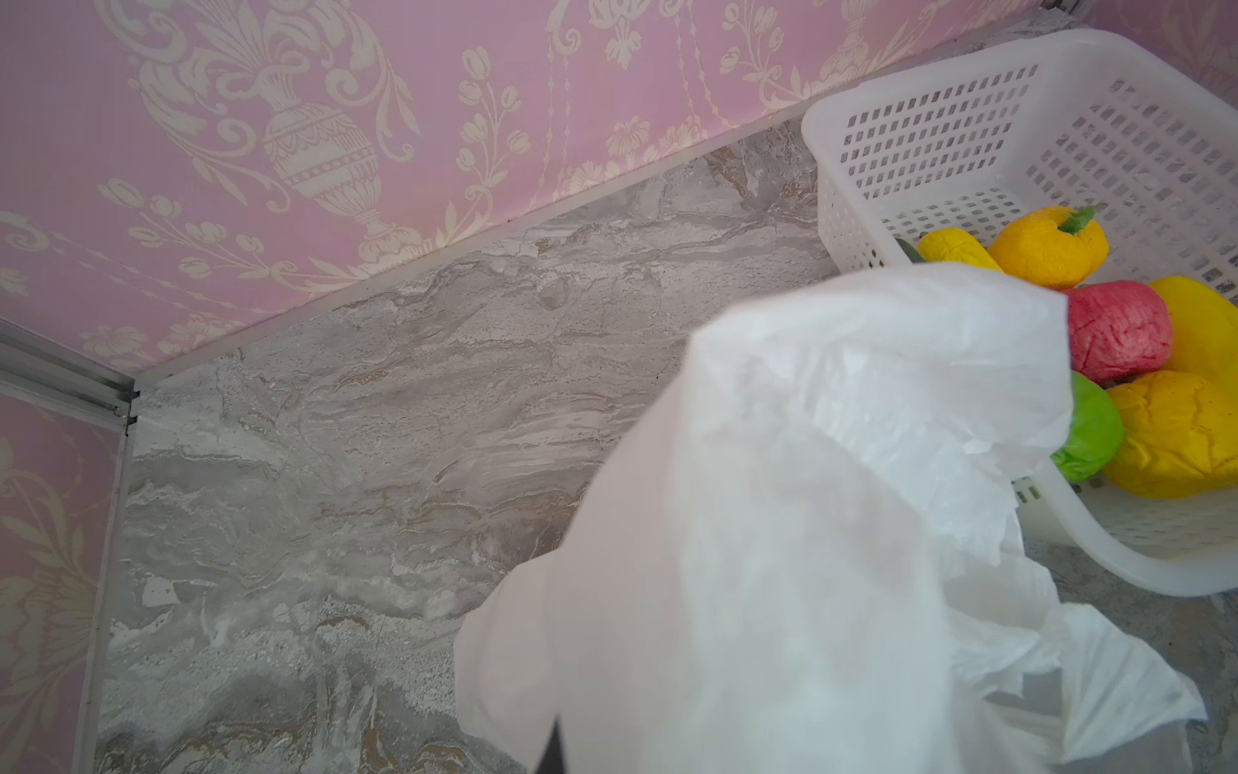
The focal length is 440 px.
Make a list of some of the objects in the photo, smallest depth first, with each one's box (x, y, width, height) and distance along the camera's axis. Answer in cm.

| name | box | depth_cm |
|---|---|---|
| green toy fruit | [1052, 372, 73, 111] | 25.4 |
| red toy fruit | [1067, 281, 105, 102] | 28.2 |
| yellow toy fruit | [988, 205, 121, 85] | 31.7 |
| yellow toy fruit | [918, 228, 83, 44] | 34.0 |

